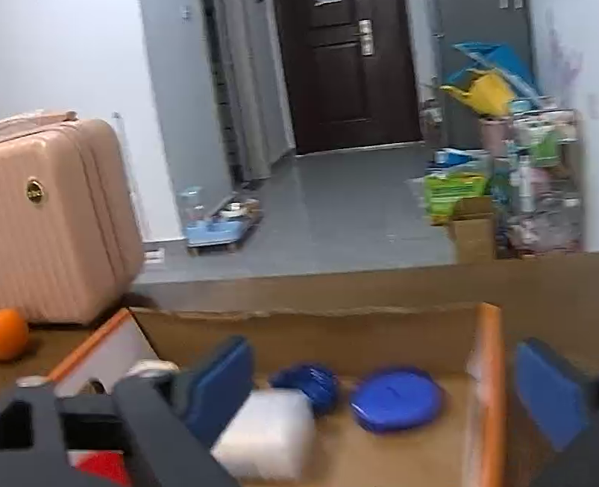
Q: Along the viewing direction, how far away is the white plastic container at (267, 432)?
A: 1.1 ft.
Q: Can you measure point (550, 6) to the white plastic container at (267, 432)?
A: 7.6 ft.
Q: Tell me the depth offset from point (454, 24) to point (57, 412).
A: -8.6 ft.
